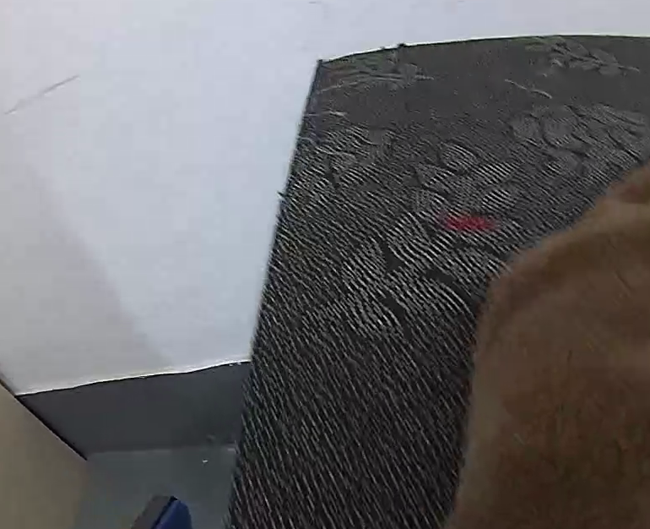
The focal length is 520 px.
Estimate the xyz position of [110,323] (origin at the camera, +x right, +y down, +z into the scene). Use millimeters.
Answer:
(-325, 78, 734)

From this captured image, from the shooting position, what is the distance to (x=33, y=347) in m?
0.783

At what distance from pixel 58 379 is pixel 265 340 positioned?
2.598ft

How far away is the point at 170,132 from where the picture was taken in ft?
1.796

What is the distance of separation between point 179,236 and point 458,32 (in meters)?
0.397

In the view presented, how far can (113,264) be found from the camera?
667mm

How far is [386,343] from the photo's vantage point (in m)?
0.189

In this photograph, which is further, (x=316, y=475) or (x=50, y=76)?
(x=50, y=76)

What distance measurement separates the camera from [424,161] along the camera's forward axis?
28.4cm

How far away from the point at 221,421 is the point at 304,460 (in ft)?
2.418

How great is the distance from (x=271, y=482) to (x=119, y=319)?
642 mm

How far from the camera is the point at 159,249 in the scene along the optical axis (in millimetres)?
648

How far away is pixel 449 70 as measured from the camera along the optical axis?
1.277 ft

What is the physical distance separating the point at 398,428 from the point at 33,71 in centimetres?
57.0

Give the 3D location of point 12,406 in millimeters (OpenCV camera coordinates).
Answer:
(-582, 231, 806)

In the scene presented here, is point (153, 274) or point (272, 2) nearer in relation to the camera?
point (272, 2)

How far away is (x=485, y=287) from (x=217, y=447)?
0.815 m

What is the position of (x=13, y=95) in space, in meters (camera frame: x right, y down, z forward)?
(-0.369, -0.216, 0.518)

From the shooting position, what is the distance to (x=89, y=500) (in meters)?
0.882

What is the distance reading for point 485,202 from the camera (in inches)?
9.54

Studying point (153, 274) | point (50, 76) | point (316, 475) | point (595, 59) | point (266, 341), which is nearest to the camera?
point (316, 475)

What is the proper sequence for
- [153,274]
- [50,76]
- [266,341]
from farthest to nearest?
[153,274]
[50,76]
[266,341]

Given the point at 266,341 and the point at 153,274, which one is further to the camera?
the point at 153,274
